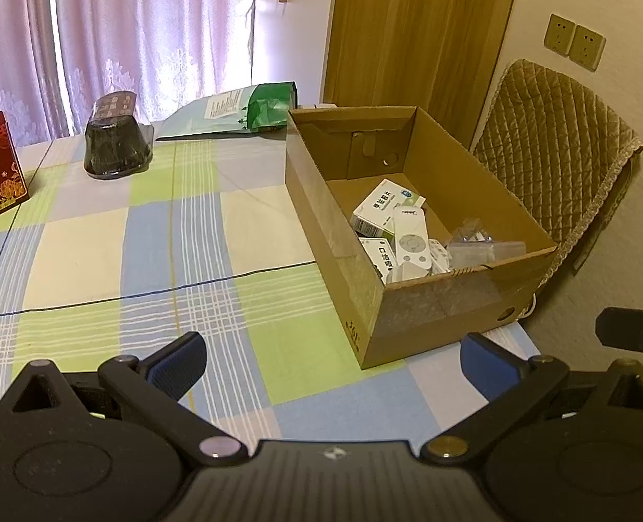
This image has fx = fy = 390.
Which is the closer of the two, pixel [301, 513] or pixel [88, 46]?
pixel [301, 513]

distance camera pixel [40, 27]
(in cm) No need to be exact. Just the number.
98

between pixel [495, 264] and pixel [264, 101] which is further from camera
pixel [264, 101]

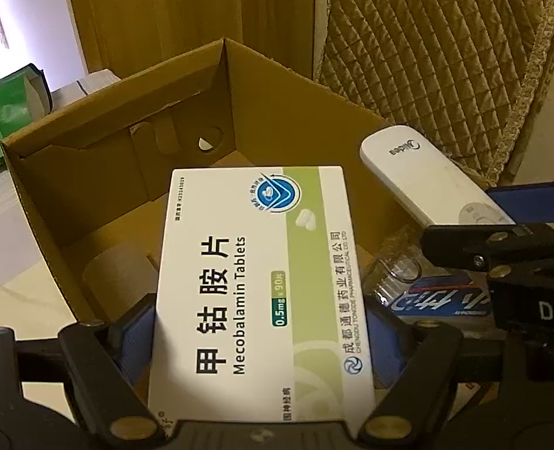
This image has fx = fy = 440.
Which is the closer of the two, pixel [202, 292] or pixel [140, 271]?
pixel [202, 292]

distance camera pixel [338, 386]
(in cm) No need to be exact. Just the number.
12

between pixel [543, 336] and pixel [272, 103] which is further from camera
pixel [272, 103]

